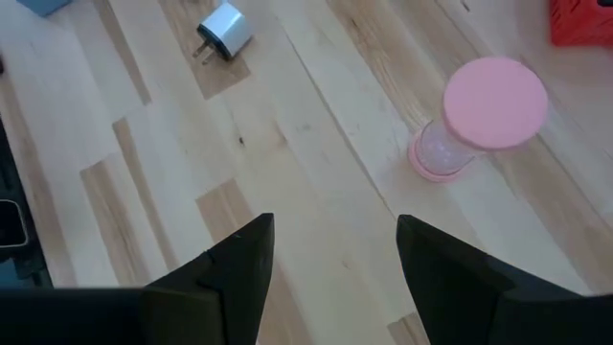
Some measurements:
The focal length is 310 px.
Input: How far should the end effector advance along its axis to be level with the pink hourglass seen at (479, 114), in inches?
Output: 1.7 inches
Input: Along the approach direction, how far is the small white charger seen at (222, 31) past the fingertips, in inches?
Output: 6.9 inches
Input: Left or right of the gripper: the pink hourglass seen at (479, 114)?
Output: right
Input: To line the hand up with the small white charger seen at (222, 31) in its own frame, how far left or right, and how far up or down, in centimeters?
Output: 7.8 centimeters to the left / 7.5 centimeters up
